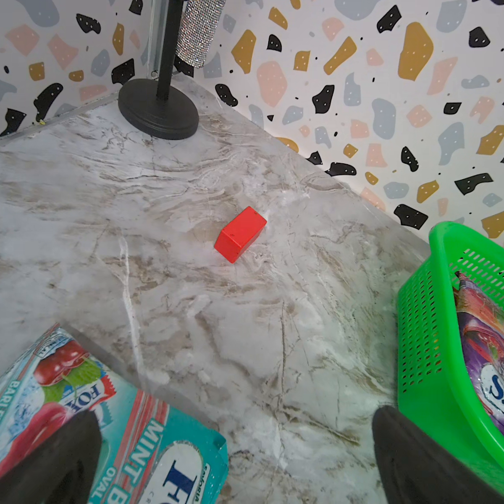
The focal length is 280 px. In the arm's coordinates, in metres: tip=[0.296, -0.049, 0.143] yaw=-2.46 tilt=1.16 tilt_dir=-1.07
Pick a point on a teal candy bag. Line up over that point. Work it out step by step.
Teal candy bag: pixel (143, 440)
Where the gripper would land: (169, 454)
Gap right in the picture ≈ -0.017 m
Gap up in the picture ≈ 0.006 m
Picture right, in the arm's axes = (cos(yaw), sin(yaw)) = (cos(-2.46), sin(-2.46)) = (-0.777, -0.630)
Picture up, in the arm's axes = (-sin(yaw), cos(yaw)) = (0.630, -0.777)
Move = gap right × picture right + gap up × picture up = -0.017 × (-0.777, -0.630) + 0.006 × (0.630, -0.777) = (0.017, 0.006) m
Target = tip + move = (0.296, -0.049) + (0.017, 0.006) = (0.313, -0.043) m
Distance to move = √(0.017² + 0.006²) = 0.018 m
Already lined up (within 0.02 m)? 0.018 < 0.02, so yes
